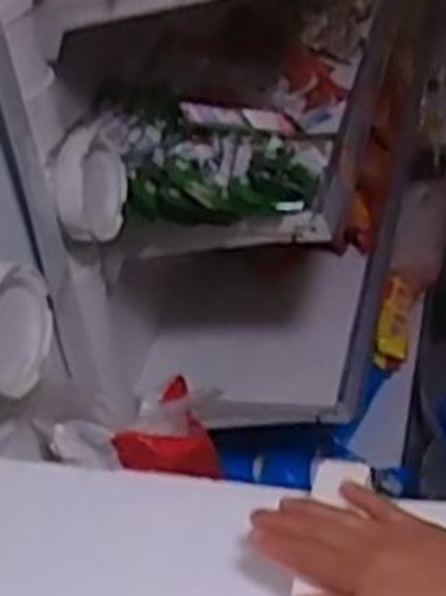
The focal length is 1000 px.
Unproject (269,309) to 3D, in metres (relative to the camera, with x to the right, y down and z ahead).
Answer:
(0.080, 0.021, 1.721)

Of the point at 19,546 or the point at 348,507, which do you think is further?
the point at 19,546

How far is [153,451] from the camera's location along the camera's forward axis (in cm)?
99.9

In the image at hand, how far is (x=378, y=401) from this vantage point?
6.043ft

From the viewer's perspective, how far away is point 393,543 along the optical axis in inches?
23.76

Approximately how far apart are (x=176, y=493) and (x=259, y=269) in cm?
95.0

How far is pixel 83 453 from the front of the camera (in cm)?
106.2

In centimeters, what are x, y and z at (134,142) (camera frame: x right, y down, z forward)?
(-11.1, -19.8, 129.5)

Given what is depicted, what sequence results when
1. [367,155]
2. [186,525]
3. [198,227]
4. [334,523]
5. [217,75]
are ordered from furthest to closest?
[367,155] > [217,75] > [198,227] > [186,525] > [334,523]

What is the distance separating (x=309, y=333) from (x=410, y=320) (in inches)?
16.53

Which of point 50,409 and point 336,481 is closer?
point 336,481

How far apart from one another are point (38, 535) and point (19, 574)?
35 millimetres

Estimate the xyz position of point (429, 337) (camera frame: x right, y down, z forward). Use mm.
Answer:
(422, 81, 2018)

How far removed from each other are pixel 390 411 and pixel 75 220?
94.3 cm

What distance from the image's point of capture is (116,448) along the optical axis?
104.0 centimetres

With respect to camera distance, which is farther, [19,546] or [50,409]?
[50,409]

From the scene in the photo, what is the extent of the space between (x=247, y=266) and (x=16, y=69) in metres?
0.753

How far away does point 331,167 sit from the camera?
1.275 m

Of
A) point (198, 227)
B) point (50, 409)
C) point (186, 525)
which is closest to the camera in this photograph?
point (186, 525)

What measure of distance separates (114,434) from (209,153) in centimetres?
39.2

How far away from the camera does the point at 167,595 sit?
67.3 centimetres

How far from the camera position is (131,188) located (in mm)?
1201

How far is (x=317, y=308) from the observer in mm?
1698
